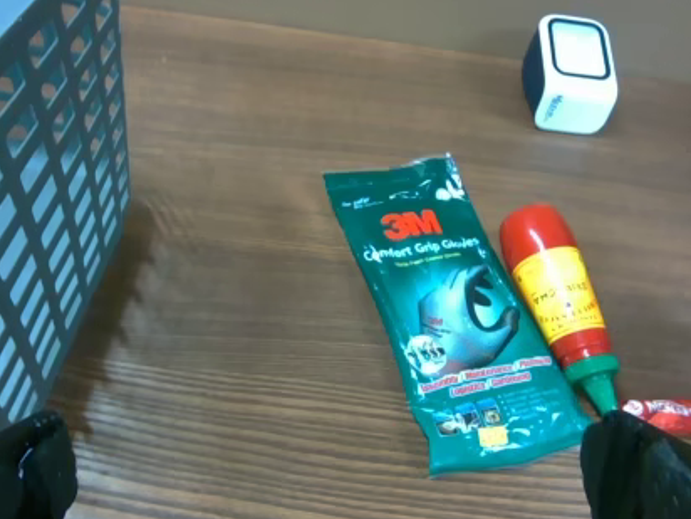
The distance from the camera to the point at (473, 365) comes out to 41.7 centimetres.
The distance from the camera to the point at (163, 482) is 35.5 centimetres.
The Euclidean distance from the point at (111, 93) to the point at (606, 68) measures 54.5 centimetres.
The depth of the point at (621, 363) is 46.4 centimetres.
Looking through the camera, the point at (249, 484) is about 36.2 centimetres away.
